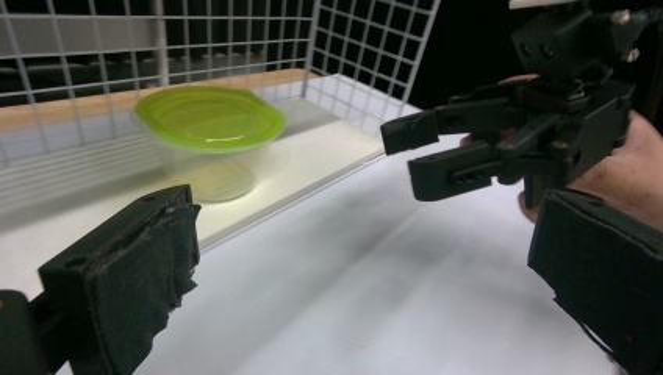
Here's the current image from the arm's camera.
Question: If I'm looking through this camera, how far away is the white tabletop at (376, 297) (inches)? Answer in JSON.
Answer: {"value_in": 9.8}

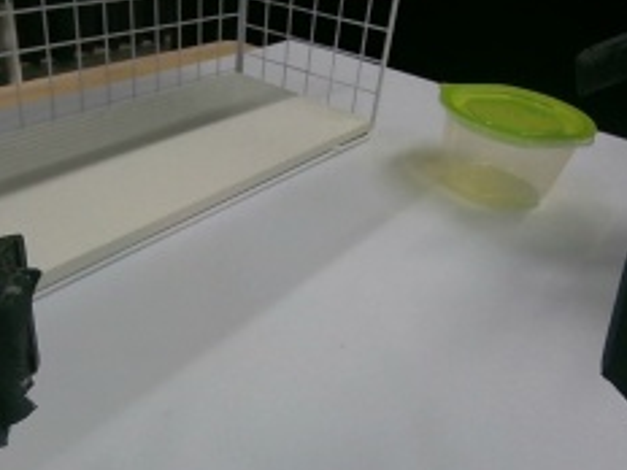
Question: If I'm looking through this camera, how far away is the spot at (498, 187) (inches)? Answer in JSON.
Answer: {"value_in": 16.5}

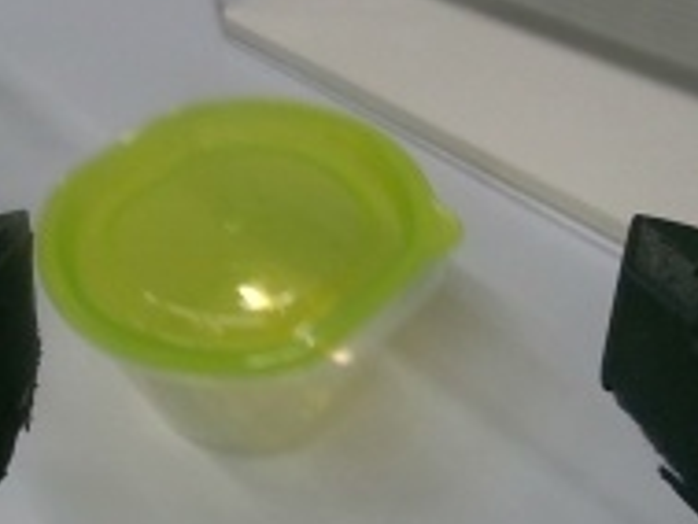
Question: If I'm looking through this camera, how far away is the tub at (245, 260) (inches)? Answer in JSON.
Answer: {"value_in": 8.3}

